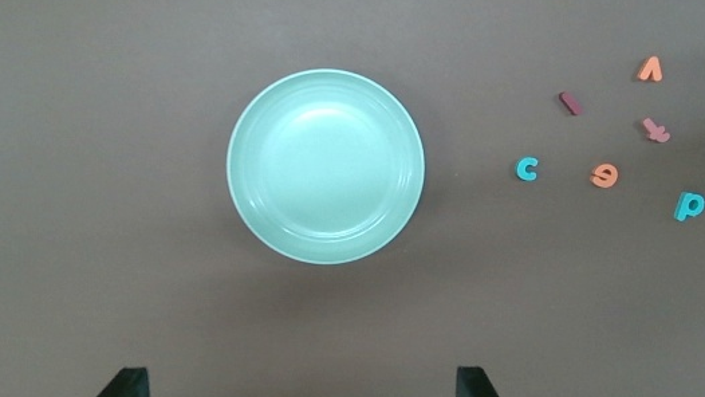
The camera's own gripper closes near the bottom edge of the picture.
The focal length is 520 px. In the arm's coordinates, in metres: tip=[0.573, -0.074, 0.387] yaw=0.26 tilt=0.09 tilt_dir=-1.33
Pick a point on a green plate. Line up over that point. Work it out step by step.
Green plate: pixel (325, 149)
Going straight down, the gripper lands at: (327, 176)
Error right in the picture ≈ -0.002 m
Error up in the picture ≈ 0.028 m
Picture right, in the arm's axes = (cos(yaw), sin(yaw)) = (cos(0.26), sin(0.26)) = (0.966, 0.257)
Picture up, in the arm's axes = (-sin(yaw), cos(yaw)) = (-0.257, 0.966)
Move = error right × picture right + error up × picture up = -0.002 × (0.966, 0.257) + 0.028 × (-0.257, 0.966) = (-0.009, 0.027) m
New position = tip + move = (0.573, -0.074) + (-0.009, 0.027) = (0.564, -0.047) m
Distance to move = √((-0.009)² + 0.027²) = 0.028 m
Lined up already (within 0.02 m)? 0.028 ≥ 0.02, so no
